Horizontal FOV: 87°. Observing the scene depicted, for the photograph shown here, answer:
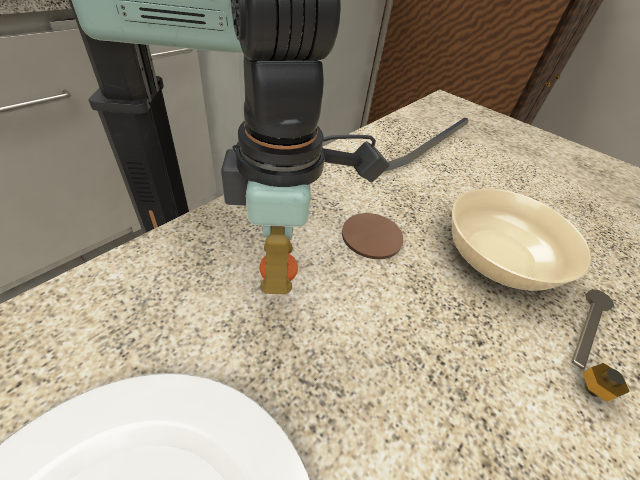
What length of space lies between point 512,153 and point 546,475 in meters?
0.616

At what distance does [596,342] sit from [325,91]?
4.657 ft

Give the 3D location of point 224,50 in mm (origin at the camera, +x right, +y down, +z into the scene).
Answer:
(-131, -259, 462)

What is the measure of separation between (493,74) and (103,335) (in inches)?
68.42

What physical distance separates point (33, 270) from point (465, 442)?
1441 millimetres

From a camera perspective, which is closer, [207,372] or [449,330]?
[207,372]

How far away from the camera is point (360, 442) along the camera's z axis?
305 mm

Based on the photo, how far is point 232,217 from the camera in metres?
0.493

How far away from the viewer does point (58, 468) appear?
25.9 centimetres

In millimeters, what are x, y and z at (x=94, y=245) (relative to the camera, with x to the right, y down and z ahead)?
(-890, 22, 1331)

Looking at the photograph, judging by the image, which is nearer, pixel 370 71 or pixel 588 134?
pixel 370 71

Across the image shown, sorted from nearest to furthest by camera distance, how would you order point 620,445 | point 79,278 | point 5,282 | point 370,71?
point 620,445 < point 79,278 < point 5,282 < point 370,71

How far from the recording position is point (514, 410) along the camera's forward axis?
0.339m

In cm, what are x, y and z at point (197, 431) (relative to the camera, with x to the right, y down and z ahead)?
(-10.3, 16.1, 28.4)

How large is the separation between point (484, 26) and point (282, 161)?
1647 millimetres

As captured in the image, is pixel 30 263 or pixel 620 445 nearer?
pixel 620 445

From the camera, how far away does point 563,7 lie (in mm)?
1248

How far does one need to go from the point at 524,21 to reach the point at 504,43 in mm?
96

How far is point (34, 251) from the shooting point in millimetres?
1155

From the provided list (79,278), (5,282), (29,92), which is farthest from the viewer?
(5,282)

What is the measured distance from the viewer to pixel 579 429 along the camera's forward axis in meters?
0.333

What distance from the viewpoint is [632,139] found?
6.054ft

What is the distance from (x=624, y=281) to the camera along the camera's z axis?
0.486 metres
